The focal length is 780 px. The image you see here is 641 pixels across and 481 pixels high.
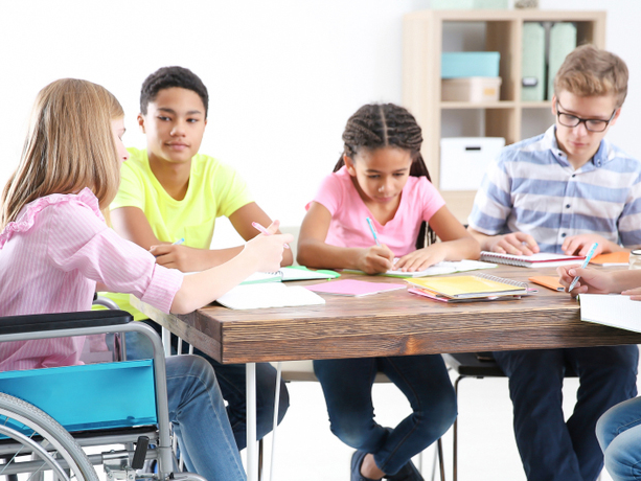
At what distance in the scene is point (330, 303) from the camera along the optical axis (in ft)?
4.50

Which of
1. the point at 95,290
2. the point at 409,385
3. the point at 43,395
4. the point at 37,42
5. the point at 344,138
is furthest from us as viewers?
the point at 37,42

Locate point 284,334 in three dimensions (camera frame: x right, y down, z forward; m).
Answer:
(-0.06, 0.15, 1.22)

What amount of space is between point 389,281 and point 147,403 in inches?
23.5

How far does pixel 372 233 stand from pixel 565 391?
157cm

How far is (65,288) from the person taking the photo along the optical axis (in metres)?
1.33

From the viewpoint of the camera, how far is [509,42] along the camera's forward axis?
363cm

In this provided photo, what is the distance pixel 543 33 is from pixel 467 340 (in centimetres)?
264

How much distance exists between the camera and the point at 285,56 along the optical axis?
3744mm

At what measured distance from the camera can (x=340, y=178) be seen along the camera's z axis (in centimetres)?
212

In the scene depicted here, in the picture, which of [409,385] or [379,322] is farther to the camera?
[409,385]

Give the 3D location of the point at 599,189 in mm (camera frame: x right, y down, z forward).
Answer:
(777, -141, 2179)

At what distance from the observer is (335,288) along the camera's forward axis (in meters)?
1.53

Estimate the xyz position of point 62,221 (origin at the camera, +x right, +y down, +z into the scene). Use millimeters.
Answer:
(-417, -31, 1262)

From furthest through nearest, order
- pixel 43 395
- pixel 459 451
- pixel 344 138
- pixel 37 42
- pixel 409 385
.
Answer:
pixel 37 42, pixel 459 451, pixel 344 138, pixel 409 385, pixel 43 395

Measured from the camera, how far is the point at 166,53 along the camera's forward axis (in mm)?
3635

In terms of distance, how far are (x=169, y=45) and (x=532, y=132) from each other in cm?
180

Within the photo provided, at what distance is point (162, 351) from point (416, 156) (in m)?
1.21

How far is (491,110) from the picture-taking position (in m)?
3.83

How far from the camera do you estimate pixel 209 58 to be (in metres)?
3.67

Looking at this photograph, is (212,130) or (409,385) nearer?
(409,385)

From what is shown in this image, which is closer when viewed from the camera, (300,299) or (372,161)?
(300,299)

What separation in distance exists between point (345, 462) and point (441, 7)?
2.16m
